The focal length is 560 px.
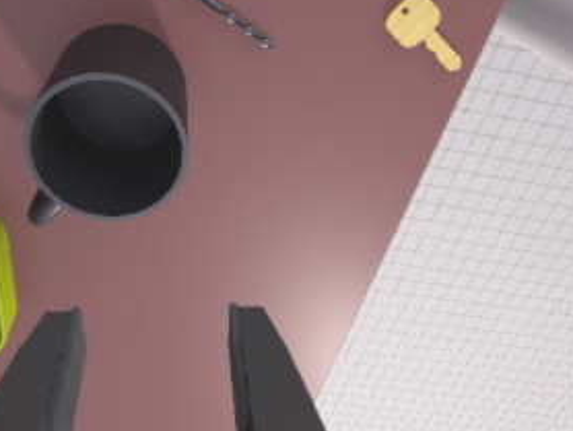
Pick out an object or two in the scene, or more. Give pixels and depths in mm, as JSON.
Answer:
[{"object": "key", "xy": [421, 27], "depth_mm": 323}, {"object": "mug", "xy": [108, 128], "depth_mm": 321}]

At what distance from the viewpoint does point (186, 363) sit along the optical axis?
17.62 inches

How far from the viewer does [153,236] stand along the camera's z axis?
37.3cm

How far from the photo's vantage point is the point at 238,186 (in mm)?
363

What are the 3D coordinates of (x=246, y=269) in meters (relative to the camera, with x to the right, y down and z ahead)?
(-0.030, 0.039, 0.402)

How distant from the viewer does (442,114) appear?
359 millimetres

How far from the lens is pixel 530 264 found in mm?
1470

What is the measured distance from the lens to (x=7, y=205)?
341mm

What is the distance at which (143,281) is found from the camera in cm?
39.3

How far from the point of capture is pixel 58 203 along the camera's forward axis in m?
0.261

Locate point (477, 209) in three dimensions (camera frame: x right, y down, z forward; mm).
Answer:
(421, -12, 1347)
